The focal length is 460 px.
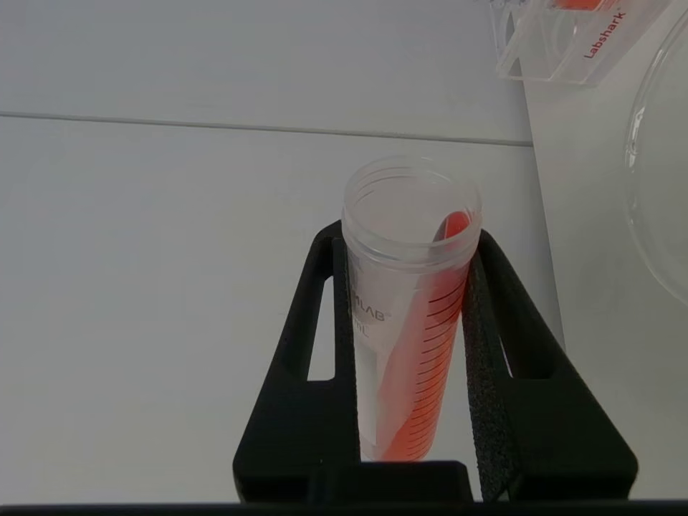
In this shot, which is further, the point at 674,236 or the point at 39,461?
the point at 39,461

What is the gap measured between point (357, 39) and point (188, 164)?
20.7 centimetres

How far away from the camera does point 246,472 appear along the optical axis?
2.57 inches

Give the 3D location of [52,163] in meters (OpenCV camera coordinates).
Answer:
(-0.245, -0.080, 0.398)

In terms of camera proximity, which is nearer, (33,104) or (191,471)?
(191,471)

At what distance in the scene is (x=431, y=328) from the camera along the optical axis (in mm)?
119

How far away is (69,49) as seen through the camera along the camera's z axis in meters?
0.428

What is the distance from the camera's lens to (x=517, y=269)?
0.399 m

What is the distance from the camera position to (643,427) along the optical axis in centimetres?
28.3

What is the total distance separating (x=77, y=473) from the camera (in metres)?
0.331

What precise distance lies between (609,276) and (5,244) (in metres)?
0.464

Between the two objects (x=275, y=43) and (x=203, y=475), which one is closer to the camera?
(x=203, y=475)

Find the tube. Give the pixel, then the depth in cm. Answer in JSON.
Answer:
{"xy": [405, 315], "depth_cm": 11.5}

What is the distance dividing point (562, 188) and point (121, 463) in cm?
40.0

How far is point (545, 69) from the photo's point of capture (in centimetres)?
31.1

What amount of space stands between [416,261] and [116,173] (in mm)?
369

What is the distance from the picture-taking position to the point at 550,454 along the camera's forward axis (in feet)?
0.210

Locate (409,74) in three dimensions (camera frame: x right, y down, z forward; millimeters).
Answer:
(65, -181, 452)
